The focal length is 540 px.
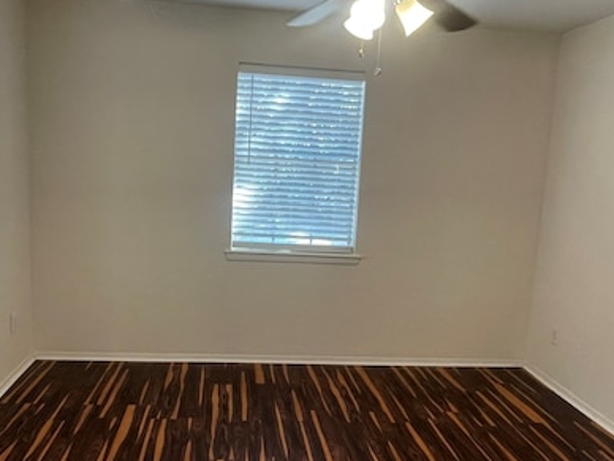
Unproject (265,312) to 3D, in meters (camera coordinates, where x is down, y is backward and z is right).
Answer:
(0.59, -3.83, -0.30)

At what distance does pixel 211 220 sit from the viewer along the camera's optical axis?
3.66 m

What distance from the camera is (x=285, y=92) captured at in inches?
144

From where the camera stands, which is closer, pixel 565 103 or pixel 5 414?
pixel 5 414

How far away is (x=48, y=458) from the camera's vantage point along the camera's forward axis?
2481mm

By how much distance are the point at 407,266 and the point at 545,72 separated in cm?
165

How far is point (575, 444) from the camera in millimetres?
3008

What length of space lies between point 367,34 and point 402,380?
2.46 m

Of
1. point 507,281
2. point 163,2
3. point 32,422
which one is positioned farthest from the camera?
point 507,281

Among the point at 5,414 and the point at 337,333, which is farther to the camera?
the point at 337,333

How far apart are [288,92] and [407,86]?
32.0 inches

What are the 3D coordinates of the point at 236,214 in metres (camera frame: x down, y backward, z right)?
(-0.11, -3.73, -0.49)

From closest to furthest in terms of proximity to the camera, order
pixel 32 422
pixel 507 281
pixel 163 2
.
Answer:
1. pixel 32 422
2. pixel 163 2
3. pixel 507 281

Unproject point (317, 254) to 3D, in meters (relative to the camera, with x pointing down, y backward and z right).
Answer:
(0.17, -3.80, 0.07)

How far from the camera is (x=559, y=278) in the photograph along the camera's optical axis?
3789 mm

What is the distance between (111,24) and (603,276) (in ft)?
11.2

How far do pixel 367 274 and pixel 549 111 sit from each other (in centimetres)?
172

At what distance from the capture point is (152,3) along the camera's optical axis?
3431 mm

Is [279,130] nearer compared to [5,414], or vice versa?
[5,414]

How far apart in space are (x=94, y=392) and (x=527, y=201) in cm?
322

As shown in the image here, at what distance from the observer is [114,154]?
11.6ft

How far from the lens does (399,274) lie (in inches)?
154

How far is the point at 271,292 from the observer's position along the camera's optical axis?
3809mm
